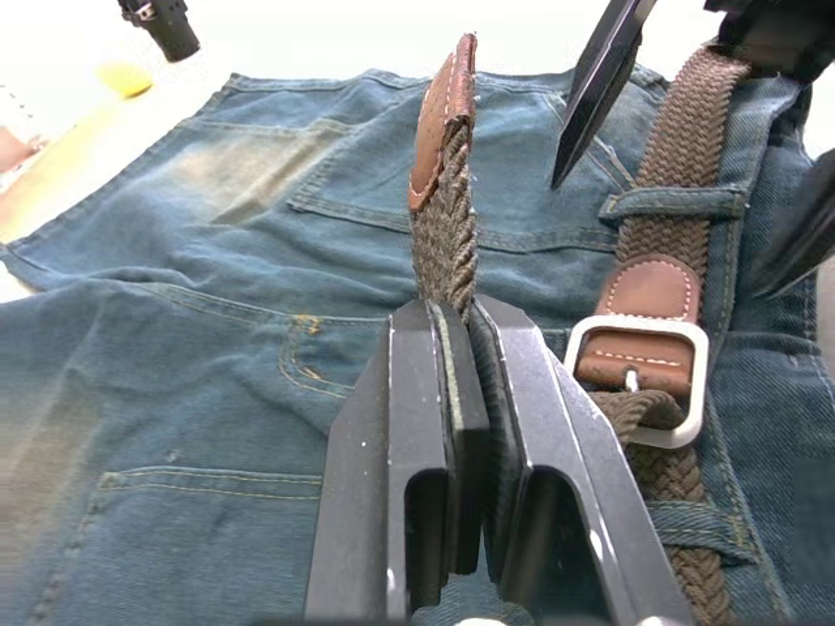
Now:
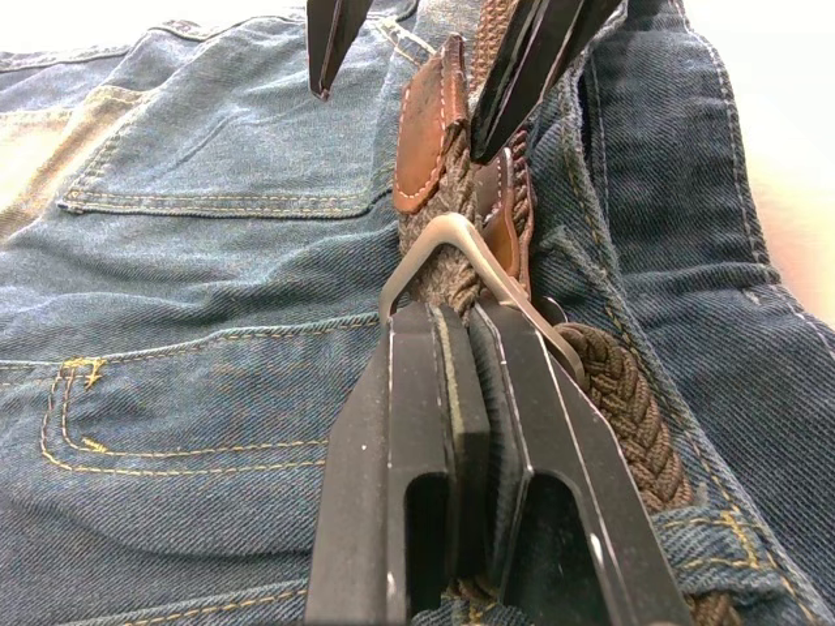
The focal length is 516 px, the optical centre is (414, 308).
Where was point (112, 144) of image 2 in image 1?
[329, 163]
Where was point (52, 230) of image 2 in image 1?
[282, 220]
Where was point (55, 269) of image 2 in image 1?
[281, 248]
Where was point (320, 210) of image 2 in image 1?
[482, 241]
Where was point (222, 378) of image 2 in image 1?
hidden
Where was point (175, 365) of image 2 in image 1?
[371, 333]
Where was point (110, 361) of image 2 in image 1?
[325, 321]
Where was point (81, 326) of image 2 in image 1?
[304, 292]
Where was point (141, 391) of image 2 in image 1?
[346, 345]
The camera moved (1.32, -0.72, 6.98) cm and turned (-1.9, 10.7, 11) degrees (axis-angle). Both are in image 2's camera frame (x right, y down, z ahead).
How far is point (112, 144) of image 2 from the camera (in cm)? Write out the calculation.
Same point in image 1: (329, 163)
Lens distortion: small
Without the rotation = (329, 163) rotated by (1.9, -10.7, -11) degrees = (195, 166)
Parallax in x = 195 − 112 = 83 px
Pixels from centre = 195 − 414 = -219 px
Depth = (focal length × move right − pixels from centre × move ahead) ÷ parallax = (516 × 1.32 − (-219) × 6.98) ÷ 83 = (681.12 − (-1528.62)) ÷ 83 = 2209.74 ÷ 83 = 26.6 cm
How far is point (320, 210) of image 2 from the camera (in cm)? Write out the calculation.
Same point in image 1: (482, 241)
Lens distortion: small
Without the rotation = (482, 241) rotated by (1.9, -10.7, -11) degrees = (370, 221)
Parallax in x = 370 − 320 = 50 px
Pixels from centre = 370 − 414 = -44 px
Depth = (focal length × move right − pixels from centre × move ahead) ÷ parallax = (516 × 1.32 − (-44) × 6.98) ÷ 50 = (681.12 − (-307.12)) ÷ 50 = 988.24 ÷ 50 = 19.8 cm
